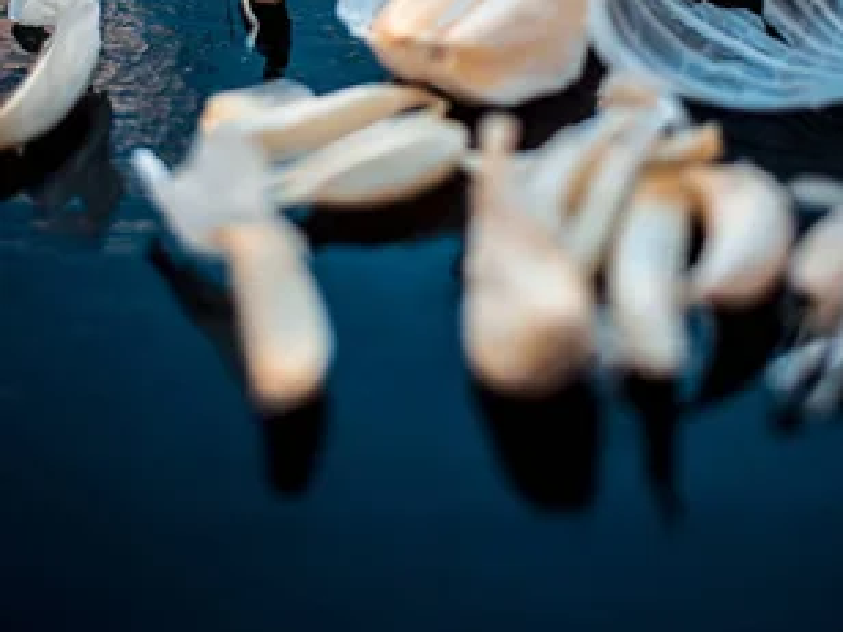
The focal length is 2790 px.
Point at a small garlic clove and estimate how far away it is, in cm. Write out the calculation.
Location: (650, 280)
Edge pixels: (647, 378), (658, 173)
Size in the image = √((658 - 647)² + (378 - 173)²) = 205 px
Real size ≈ 2.5 cm
Distance = focal length · real size / size in the image = 2790 · 2.5 / 205 = 34.0 cm
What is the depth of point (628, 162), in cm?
34.9
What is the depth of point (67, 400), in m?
0.349
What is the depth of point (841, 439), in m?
0.337
